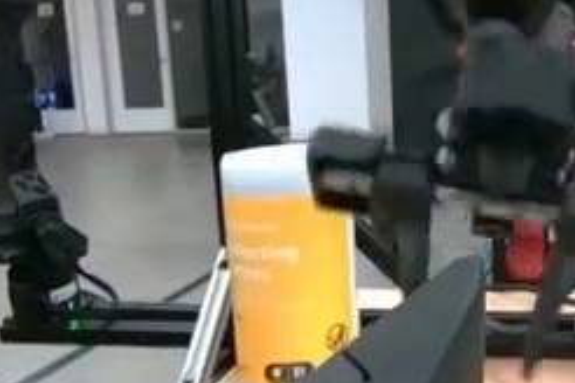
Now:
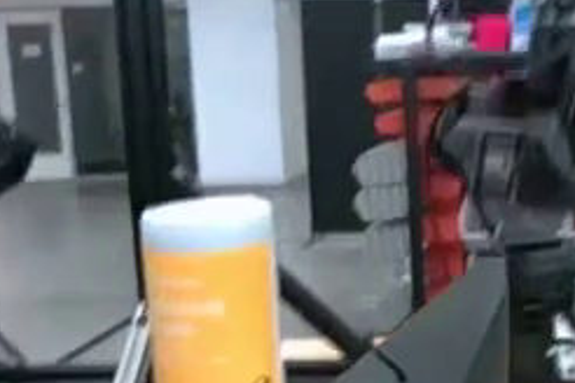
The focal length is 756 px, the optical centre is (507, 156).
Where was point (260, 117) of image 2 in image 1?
[348, 74]
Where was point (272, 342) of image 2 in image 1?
[348, 290]
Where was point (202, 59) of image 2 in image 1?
[292, 16]
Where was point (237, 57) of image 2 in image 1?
[326, 14]
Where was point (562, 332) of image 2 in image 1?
out of view
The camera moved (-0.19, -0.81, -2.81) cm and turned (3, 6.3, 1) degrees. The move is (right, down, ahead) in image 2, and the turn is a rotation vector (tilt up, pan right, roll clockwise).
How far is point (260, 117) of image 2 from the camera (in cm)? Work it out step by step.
Match in image 1: (348, 74)
Lens distortion: small
Corrected for the turn = (348, 74) rotated by (-3, -6.3, -1) degrees = (259, 116)
Parallax in x = 259 - 260 = -1 px, too small to triangulate
Depth by eye: about 522.9 cm
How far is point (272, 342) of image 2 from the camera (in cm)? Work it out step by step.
Match in image 1: (348, 290)
Lens distortion: small
Corrected for the turn = (348, 290) rotated by (-3, -6.3, -1) degrees = (259, 340)
Parallax in x = 259 - 272 = -13 px
Pixels from centre = 259 - 507 = -248 px
Depth = (focal length * move right - pixels from centre * move ahead) / parallax = (756 * (-0.19) - (-248) * (-2.81)) / (-13) = (-143.64 - 696.88) / (-13) = -840.52 / (-13) = 64.7 cm
